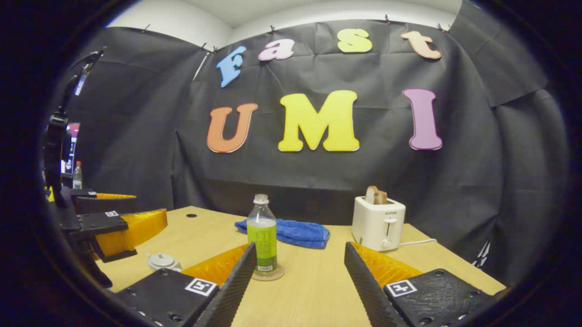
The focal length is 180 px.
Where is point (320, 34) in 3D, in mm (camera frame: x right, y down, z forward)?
(166, -932, 825)

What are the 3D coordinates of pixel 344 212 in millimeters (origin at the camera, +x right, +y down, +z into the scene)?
(211, 222, 658)

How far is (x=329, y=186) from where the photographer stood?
67.5 centimetres

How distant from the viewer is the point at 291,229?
0.58 metres

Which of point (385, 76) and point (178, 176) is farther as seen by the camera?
point (178, 176)

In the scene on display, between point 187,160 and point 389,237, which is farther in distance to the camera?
point 187,160

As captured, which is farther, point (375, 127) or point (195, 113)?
point (195, 113)

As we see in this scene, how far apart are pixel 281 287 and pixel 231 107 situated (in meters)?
0.98

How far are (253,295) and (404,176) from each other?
641 mm

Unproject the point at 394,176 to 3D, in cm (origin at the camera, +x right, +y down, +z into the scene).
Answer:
(38.6, 5.5, 58.4)

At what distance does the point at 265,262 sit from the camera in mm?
303

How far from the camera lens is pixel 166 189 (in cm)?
95.4

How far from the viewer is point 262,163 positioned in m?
0.80

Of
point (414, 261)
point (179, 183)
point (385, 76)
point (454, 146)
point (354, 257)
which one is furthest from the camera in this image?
point (179, 183)

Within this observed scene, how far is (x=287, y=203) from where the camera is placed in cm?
73.9

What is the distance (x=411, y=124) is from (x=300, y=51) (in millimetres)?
772

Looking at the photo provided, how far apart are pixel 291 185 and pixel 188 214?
21.58 inches

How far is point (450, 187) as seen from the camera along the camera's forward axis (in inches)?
18.70

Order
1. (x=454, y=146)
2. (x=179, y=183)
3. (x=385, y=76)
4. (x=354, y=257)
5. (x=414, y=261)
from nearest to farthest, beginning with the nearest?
(x=354, y=257) < (x=414, y=261) < (x=454, y=146) < (x=385, y=76) < (x=179, y=183)

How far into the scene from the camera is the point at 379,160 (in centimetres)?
60.7

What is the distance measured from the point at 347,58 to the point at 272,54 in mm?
473

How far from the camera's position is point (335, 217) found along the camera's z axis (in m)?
0.67

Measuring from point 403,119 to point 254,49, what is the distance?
3.567 ft
